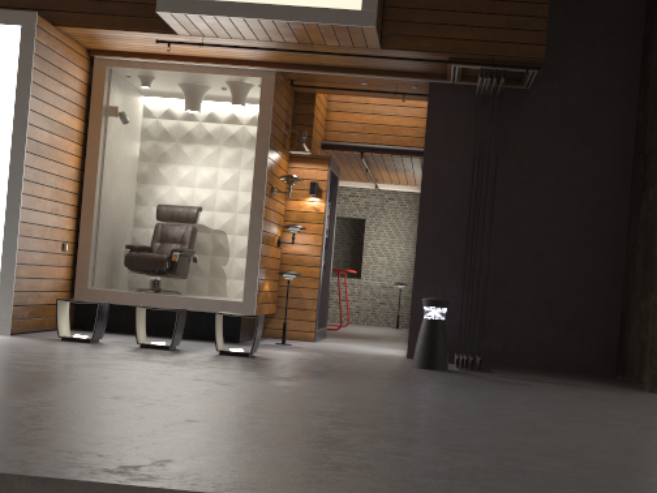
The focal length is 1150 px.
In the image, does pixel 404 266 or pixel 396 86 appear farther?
pixel 404 266

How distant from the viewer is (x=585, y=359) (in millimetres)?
12374

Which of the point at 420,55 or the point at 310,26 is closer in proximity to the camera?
the point at 310,26

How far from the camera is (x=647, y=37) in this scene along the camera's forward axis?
12.2 m

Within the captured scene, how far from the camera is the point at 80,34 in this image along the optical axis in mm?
11920

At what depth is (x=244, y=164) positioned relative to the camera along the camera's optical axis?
14357 millimetres

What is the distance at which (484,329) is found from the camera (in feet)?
41.0

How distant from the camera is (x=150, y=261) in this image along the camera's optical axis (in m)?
13.3

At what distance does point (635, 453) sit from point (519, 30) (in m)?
6.09

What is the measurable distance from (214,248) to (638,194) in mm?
5256

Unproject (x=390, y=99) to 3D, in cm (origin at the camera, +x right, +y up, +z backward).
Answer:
(84, 198, -1567)

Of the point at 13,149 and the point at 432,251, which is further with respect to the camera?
the point at 432,251

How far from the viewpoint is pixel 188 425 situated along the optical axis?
5.67 meters

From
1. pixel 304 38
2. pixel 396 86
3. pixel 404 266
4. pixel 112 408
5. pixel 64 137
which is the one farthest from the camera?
pixel 404 266

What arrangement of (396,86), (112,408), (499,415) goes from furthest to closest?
(396,86), (499,415), (112,408)

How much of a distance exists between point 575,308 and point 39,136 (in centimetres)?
585

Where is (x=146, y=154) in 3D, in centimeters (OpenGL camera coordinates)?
(-226, 114, -1445)

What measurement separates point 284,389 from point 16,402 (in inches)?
90.5

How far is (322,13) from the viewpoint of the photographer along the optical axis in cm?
1041

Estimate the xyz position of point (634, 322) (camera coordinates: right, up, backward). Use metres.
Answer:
(3.07, -0.77, -11.49)

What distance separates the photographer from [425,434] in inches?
238

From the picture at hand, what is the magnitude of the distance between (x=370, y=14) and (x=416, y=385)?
3425mm

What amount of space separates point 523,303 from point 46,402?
727cm
